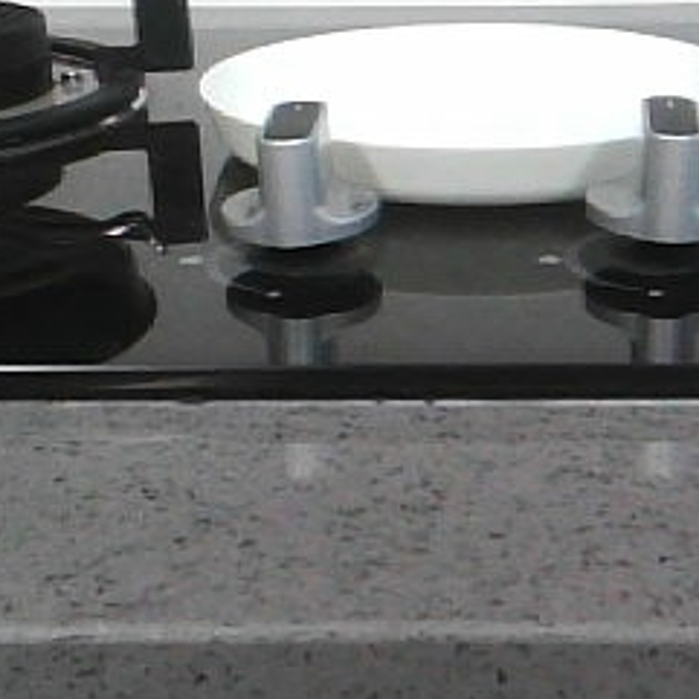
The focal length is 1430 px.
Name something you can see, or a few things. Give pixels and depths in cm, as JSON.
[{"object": "white round plate", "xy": [401, 91], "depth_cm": 55.4}, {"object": "black glass gas stove", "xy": [85, 198], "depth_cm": 83.6}]
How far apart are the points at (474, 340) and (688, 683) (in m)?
0.635
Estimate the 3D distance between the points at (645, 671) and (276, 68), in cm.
34.5
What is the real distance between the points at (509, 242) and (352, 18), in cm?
42.2
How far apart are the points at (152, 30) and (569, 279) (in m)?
0.218
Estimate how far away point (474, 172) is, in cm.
39.6
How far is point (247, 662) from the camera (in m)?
0.235
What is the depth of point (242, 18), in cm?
79.5
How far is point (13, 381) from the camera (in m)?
0.314
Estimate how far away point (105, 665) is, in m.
0.235
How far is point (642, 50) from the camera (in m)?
0.530
